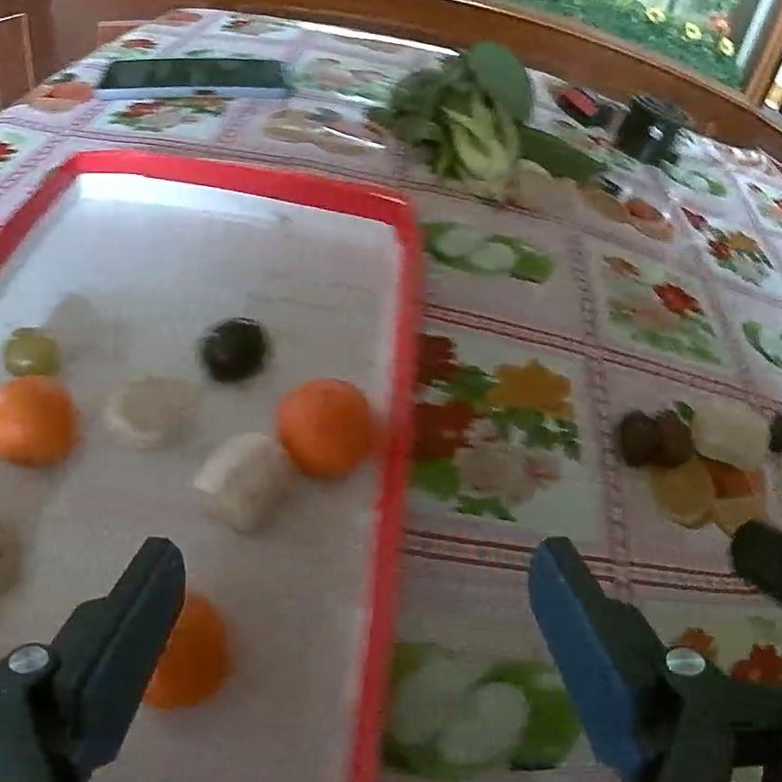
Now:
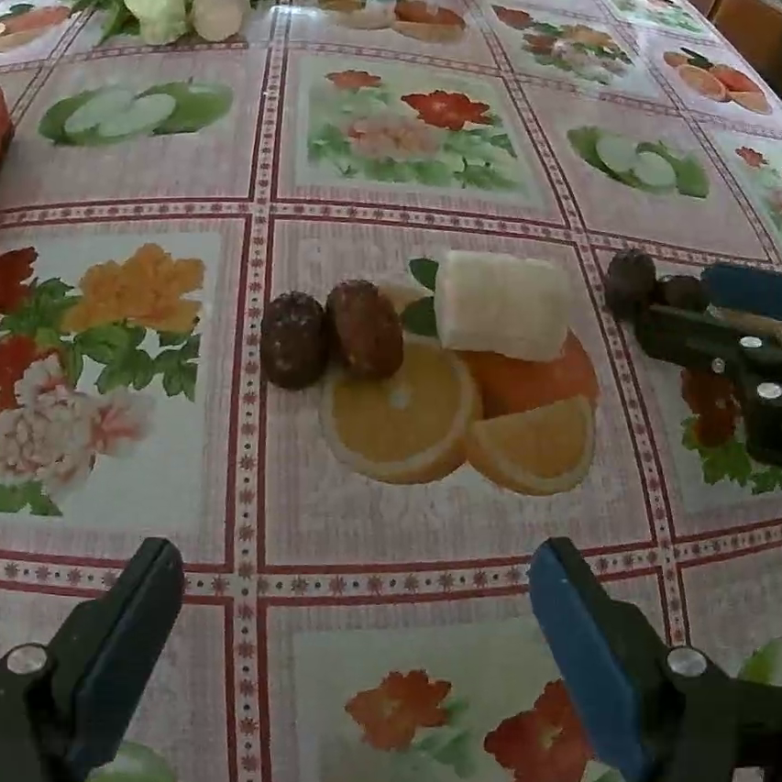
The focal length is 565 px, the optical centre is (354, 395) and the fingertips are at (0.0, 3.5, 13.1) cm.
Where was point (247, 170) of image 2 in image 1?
[579, 321]
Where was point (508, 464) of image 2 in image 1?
[730, 525]
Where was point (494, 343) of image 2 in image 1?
[731, 455]
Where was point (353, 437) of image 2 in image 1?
[662, 498]
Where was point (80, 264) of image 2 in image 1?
[488, 360]
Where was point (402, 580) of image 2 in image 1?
[693, 578]
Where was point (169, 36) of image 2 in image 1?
[496, 194]
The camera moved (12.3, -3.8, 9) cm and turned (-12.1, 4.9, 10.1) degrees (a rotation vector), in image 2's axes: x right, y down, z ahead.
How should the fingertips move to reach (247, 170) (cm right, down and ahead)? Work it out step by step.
Same point in image 1: (579, 321)
Lens distortion: too large to triangulate
Depth by eye ~ 19.2 cm
Right of the camera ~ -3.9 cm
Down from the camera ~ -8.2 cm
Offset = (right, down, depth) - fingertips = (-3.9, -8.2, 19.2) - (0.0, 3.5, 13.1) = (-3.9, -11.7, 6.1) cm
Between the fingers? no
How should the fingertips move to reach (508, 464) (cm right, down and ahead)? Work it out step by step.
Same point in image 1: (730, 525)
Lens distortion: too large to triangulate
Depth by eye ~ 15.4 cm
Right of the camera = (x - centre x) * depth / focal length = (508 - 354) * 15.4 / 565 = 4.2 cm
Down from the camera = (y - centre y) * depth / focal length = (464 - 395) * 15.4 / 565 = 1.9 cm
Offset = (right, down, depth) - fingertips = (4.2, 1.9, 15.4) - (0.0, 3.5, 13.1) = (4.2, -1.6, 2.3) cm
Between the fingers? no
